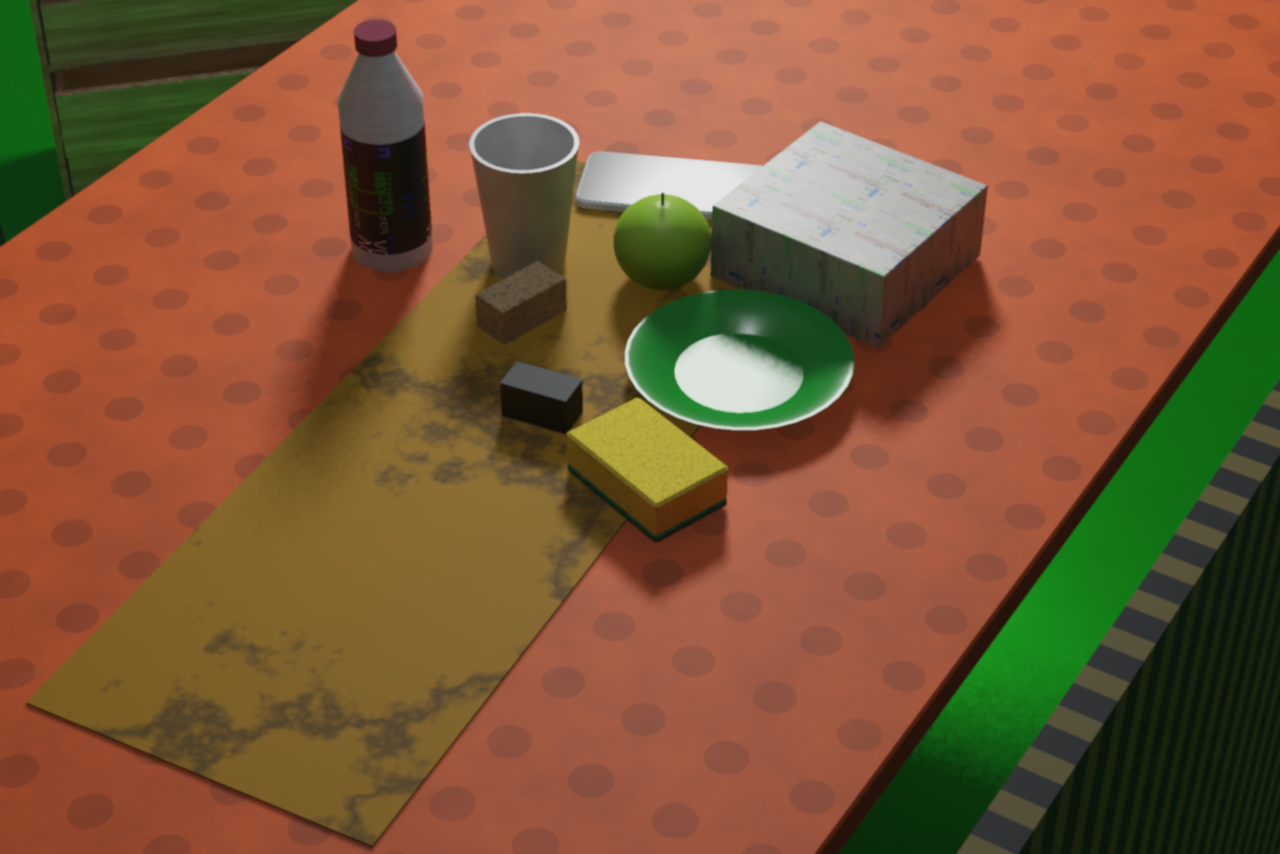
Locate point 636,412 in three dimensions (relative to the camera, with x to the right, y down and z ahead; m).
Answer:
(-0.002, -0.010, 1.585)

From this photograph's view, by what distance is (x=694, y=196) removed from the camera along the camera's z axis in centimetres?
182.8

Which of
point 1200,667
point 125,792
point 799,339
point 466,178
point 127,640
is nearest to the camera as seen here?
point 1200,667

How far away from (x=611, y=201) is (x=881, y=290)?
0.858 ft

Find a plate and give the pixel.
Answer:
(739, 359)

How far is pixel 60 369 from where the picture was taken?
66.04 inches

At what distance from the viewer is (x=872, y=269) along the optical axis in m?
1.659

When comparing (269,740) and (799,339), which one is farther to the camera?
(799,339)

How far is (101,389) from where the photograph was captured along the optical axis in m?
1.660

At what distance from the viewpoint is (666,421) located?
5.176ft

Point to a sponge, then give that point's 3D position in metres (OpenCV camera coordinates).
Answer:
(647, 469), at (0.005, 0.027, 1.540)

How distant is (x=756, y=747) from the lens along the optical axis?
1400mm

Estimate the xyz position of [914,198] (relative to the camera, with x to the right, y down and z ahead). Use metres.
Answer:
(0.199, -0.166, 1.727)

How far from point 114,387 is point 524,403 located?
29.2 cm

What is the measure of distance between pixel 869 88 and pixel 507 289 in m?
0.433

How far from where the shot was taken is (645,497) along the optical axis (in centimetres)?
152.0

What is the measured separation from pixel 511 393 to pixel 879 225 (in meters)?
0.297

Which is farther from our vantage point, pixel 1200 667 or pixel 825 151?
pixel 825 151

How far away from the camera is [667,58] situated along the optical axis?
78.99 inches
